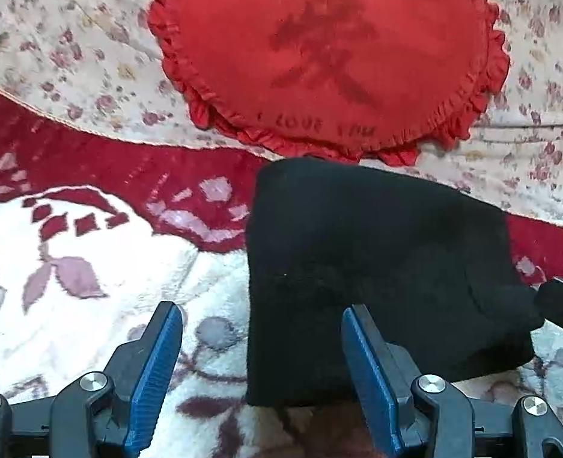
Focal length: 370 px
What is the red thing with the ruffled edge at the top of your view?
It is a frilled cushion with writing on it.

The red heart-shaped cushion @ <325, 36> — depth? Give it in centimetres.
Approx. 33.9 centimeters.

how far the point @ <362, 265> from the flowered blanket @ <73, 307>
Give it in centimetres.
Approx. 19.9 centimeters.

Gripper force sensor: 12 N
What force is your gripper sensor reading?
12 N

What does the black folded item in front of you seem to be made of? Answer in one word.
Fabric

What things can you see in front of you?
I can see a folded black cloth, a red frilled cushion, a red and white patterned blanket, a floral-print fabric and gripper fingers with blue pads.

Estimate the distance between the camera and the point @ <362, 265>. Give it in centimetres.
Approx. 20.9 centimeters.

